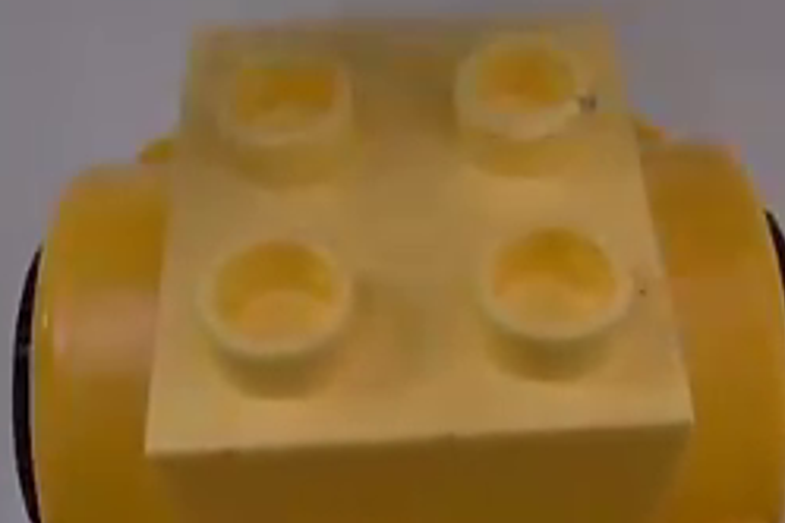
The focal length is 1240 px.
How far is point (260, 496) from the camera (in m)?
0.075
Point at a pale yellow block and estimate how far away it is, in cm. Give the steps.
Location: (411, 319)
Edge pixels: (159, 304), (673, 304)
Apparent size = 673 − 159 = 514 px
Physical size ≈ 3.2 cm
Distance from the camera = focal length × physical size ÷ apparent size = 1240 × 3.2 ÷ 514 = 7.7 cm
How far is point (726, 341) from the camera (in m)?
0.089
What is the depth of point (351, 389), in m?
0.074
